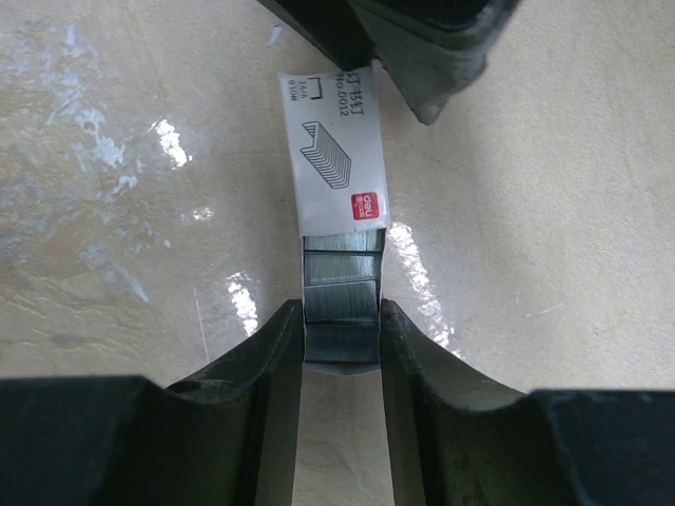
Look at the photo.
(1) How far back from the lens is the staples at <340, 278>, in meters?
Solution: The staples at <340, 278> sits about 0.138 meters away.
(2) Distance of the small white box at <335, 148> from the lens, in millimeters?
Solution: The depth is 131 millimeters.
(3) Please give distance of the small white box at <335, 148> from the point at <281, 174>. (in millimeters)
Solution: Estimated: 27 millimeters.
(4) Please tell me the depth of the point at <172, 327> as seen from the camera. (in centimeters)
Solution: Close to 15.0 centimeters.
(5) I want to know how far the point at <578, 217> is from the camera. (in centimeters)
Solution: Depth: 15.7 centimeters.
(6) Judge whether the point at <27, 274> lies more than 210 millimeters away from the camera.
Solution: No.
